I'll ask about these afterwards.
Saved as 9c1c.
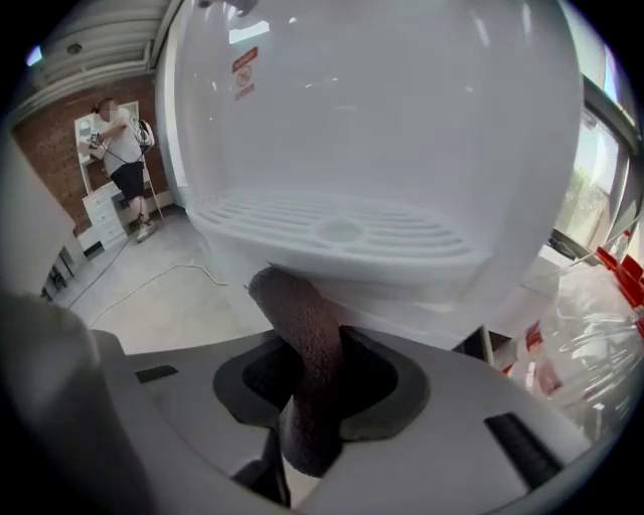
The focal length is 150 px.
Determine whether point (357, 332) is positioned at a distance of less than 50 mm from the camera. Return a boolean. False
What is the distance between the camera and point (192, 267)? 743 mm.
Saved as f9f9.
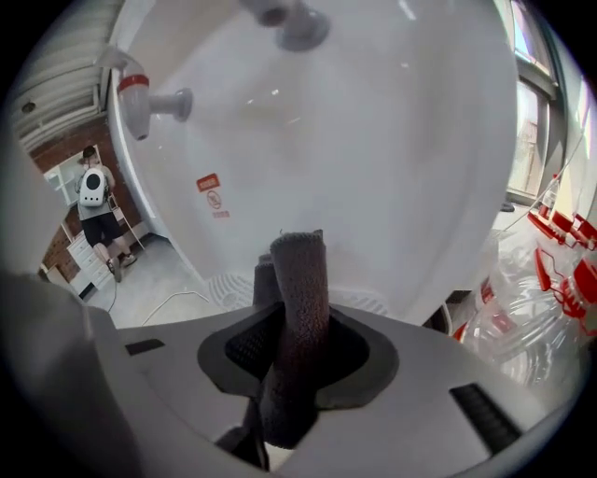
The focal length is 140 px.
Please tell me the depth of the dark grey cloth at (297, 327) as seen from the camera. 77 mm.
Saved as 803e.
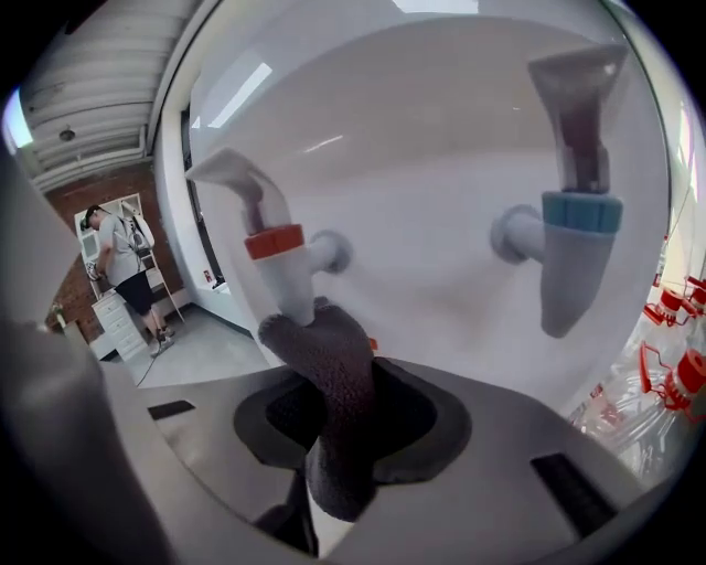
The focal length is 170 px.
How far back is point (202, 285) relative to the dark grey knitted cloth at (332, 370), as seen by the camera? 1428 mm.
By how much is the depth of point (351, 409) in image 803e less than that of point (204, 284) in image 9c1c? 559 mm.
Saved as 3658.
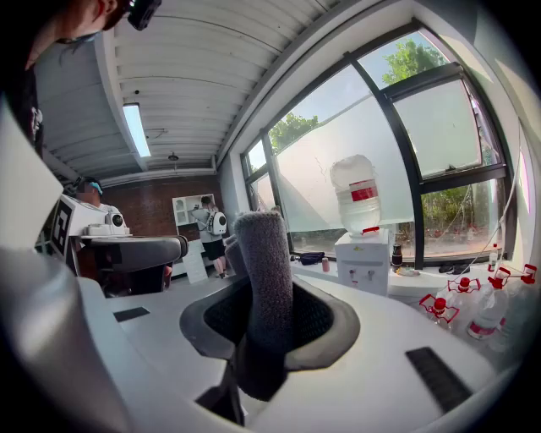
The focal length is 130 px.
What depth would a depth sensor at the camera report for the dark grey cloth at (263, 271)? 77 mm.
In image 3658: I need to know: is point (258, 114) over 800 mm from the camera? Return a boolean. True
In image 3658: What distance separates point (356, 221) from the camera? 649 mm.
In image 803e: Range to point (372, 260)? 93 mm.
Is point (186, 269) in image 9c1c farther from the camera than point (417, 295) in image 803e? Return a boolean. True
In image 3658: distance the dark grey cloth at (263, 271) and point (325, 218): 1565 mm.
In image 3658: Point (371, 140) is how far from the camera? 913 mm.
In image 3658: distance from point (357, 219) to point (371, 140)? 878 mm.
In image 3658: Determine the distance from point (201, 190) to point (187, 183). 406 mm.
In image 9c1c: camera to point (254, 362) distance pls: 59 mm.
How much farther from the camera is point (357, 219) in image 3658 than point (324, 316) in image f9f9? 563 mm.
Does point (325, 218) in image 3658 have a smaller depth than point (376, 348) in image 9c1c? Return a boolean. False
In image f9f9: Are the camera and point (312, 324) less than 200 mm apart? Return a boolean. True
